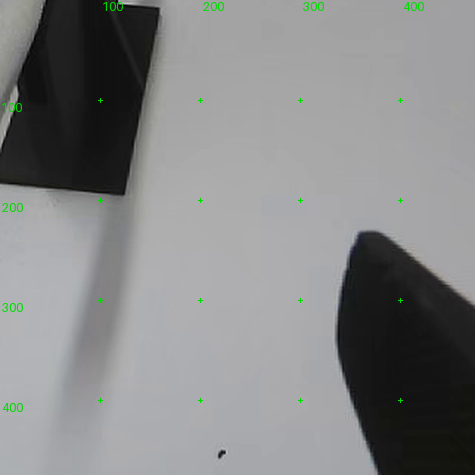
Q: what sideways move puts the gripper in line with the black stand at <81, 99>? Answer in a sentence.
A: The sideways correction needed to align the end effector with the black stand at <81, 99> is 0.040 meters to the left.
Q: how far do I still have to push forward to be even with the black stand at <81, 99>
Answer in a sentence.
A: Measured along the approach axis, the fingertips are short of the black stand at <81, 99> by 0.282 meters.
